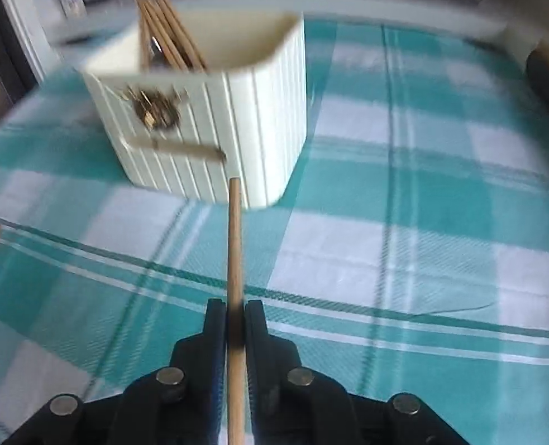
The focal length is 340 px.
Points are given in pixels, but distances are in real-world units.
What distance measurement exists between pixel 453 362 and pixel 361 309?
7.7 cm

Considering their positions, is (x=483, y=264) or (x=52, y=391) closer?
(x=52, y=391)

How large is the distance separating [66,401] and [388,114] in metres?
0.385

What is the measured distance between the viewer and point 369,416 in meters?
0.067

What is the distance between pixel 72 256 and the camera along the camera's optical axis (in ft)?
0.857

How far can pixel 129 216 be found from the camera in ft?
0.937

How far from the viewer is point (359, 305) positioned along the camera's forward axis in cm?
22.7

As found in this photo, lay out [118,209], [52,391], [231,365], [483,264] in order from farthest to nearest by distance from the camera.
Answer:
[118,209], [483,264], [52,391], [231,365]

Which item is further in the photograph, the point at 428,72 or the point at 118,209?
the point at 428,72

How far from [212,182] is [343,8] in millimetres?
468

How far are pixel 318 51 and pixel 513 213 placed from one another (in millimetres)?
351

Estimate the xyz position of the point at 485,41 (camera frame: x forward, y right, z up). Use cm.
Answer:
(48.9, 40.8, 33.1)

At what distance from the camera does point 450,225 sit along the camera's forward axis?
0.860ft

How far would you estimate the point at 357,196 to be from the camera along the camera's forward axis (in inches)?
11.31

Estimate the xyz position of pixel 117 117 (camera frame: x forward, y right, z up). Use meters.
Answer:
(0.240, -0.121, 0.083)

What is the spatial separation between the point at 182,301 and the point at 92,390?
9.3 centimetres

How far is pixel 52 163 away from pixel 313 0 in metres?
0.506

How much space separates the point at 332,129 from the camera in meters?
0.345

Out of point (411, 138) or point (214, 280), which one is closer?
point (214, 280)

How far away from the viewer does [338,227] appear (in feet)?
0.882

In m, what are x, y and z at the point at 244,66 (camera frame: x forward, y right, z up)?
(0.298, -0.025, 0.147)

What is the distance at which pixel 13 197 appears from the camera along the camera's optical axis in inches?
12.28

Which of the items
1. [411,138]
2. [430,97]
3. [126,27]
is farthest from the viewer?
[126,27]
